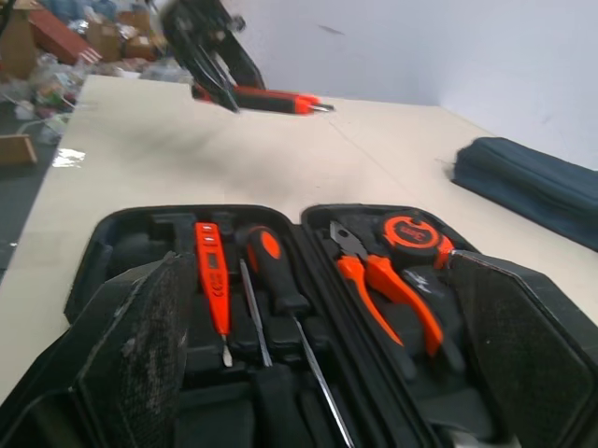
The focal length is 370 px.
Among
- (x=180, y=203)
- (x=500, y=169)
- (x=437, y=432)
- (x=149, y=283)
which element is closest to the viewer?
(x=149, y=283)

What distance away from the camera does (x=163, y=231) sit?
0.877ft

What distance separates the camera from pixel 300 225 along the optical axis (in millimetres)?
293

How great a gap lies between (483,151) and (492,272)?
48.2cm

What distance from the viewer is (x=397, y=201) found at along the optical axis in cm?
41.7

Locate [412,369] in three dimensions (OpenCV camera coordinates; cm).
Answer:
(6.2, 7.9, 20.0)

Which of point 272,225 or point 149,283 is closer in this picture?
point 149,283

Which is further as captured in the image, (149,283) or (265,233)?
(265,233)

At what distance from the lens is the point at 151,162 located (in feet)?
1.241

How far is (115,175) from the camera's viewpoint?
0.351 meters

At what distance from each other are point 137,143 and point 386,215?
0.291 meters

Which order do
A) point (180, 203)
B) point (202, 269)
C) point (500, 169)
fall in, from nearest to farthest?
point (202, 269) < point (180, 203) < point (500, 169)

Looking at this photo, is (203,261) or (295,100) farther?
(295,100)

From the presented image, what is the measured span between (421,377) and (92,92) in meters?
0.587

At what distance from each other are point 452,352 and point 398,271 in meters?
0.084

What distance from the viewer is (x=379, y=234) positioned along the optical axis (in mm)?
309

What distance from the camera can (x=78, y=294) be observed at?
19.7cm

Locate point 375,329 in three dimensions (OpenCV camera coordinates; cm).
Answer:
(4.3, 6.0, 21.1)

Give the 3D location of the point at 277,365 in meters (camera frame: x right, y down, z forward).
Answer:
(-0.011, 0.071, 0.186)

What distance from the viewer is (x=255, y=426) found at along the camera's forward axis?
0.165 m

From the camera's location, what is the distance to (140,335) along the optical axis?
0.063 m

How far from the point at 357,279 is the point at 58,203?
0.837 feet

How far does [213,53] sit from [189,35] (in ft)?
0.088
